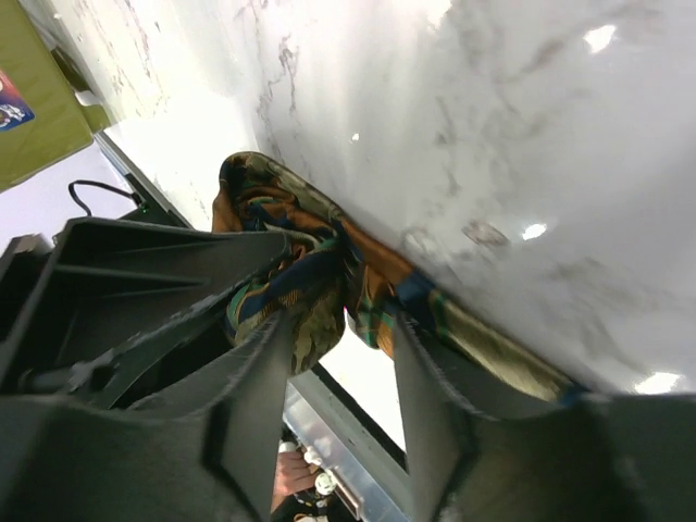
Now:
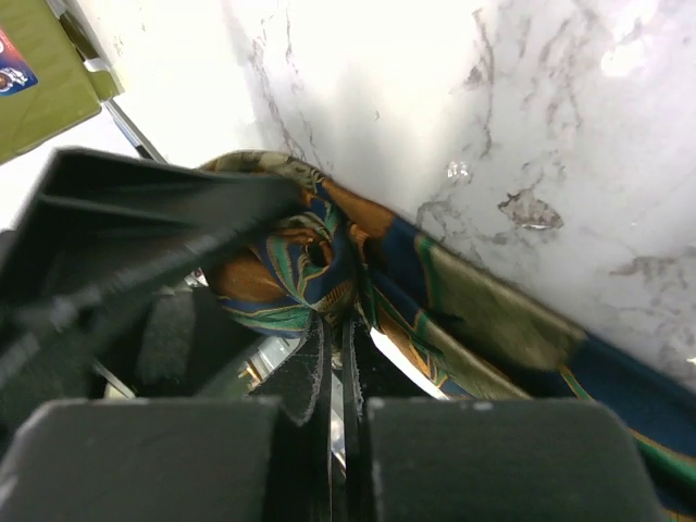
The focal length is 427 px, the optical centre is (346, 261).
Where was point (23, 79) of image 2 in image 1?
[20, 115]
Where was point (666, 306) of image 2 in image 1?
[580, 299]
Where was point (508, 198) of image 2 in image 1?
[469, 225]
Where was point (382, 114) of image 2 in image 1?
[372, 161]
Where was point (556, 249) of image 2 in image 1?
[506, 262]
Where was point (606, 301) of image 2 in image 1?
[543, 299]
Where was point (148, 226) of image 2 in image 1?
moved
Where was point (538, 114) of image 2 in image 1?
[486, 168]
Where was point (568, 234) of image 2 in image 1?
[513, 250]
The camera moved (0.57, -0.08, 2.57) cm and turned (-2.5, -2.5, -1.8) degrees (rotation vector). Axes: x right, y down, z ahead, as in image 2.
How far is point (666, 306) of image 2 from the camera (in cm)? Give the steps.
In image 1: (580, 299)
Lens distortion: small
Without the rotation = (580, 299) rotated by (2.5, 2.5, 1.8) degrees = (603, 289)
Disparity in x = 603 - 666 = -63 px
Pixels from centre = 603 - 346 = 257 px
Depth = (focal length * move right - pixels from centre * move ahead) / disparity = (427 * 0.57 - 257 * 2.57) / (-63) = (243.39 - 660.49) / (-63) = -417.1 / (-63) = 6.6 cm
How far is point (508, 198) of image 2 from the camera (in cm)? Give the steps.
In image 1: (469, 225)
Lens distortion: small
Without the rotation = (469, 225) rotated by (2.5, 2.5, 1.8) degrees = (491, 210)
Disparity in x = 491 - 508 = -17 px
Pixels from centre = 491 - 346 = 145 px
Depth = (focal length * move right - pixels from centre * move ahead) / disparity = (427 * 0.57 - 145 * 2.57) / (-17) = (243.39 - 372.65) / (-17) = -129.26 / (-17) = 7.6 cm
